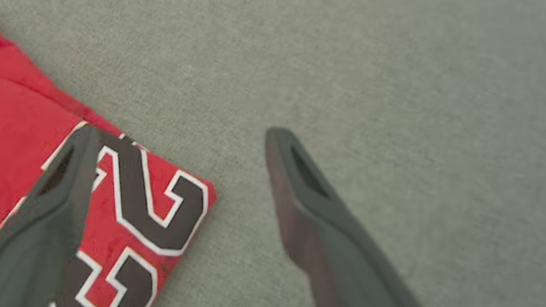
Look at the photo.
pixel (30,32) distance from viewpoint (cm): 25.1
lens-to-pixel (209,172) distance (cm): 23.6
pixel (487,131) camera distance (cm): 28.0
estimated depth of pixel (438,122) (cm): 27.5
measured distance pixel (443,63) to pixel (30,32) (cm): 27.3
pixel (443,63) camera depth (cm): 29.7
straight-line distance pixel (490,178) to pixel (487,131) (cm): 3.0
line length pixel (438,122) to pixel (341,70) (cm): 6.4
